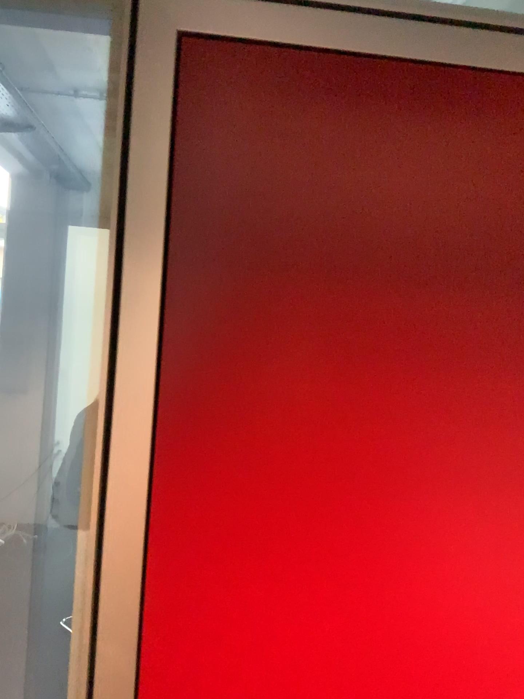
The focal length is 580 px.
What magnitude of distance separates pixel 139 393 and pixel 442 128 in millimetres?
515

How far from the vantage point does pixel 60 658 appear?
3.15 m

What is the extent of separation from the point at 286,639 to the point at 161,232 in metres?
0.54

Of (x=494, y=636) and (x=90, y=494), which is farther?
(x=494, y=636)

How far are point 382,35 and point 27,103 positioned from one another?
10.4 ft

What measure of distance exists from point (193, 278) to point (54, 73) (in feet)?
9.10

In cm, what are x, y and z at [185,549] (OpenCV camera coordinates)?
(-9, 26, 73)

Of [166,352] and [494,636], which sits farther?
[494,636]

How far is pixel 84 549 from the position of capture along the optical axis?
0.72 meters

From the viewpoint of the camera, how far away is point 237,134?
2.38 ft

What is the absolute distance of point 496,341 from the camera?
0.76 meters

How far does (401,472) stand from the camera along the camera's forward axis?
29.6 inches

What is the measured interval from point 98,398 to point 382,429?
36 centimetres

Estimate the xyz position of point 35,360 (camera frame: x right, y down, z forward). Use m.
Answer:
(-0.88, 0.07, 2.27)

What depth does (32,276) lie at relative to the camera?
227 cm

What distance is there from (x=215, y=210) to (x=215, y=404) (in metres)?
0.24

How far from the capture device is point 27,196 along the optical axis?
2252mm

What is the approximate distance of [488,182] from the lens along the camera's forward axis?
29.8 inches

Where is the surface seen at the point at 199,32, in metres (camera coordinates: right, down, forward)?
(-0.08, -0.38, 0.72)

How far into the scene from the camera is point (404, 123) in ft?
2.45
